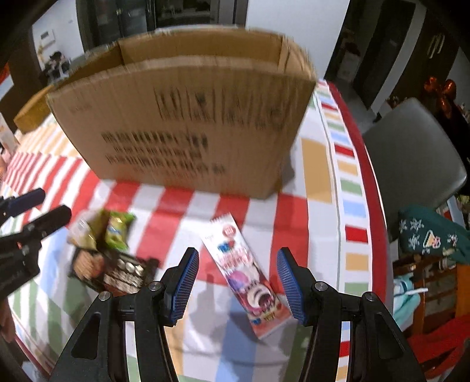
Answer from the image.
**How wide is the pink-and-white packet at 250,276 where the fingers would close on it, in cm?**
That'd be about 3.4 cm.

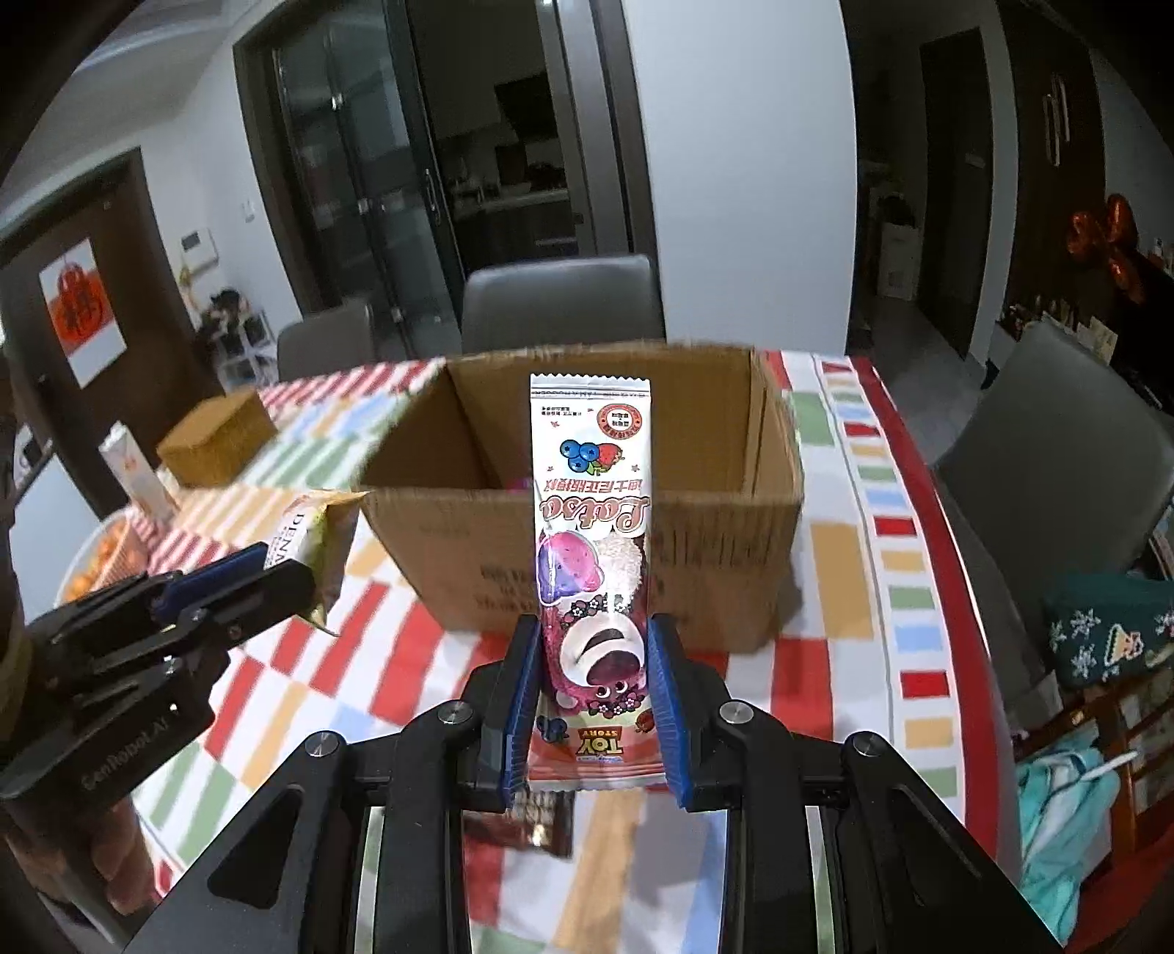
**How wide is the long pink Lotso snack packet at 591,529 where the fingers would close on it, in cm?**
That'd be about 3.1 cm.

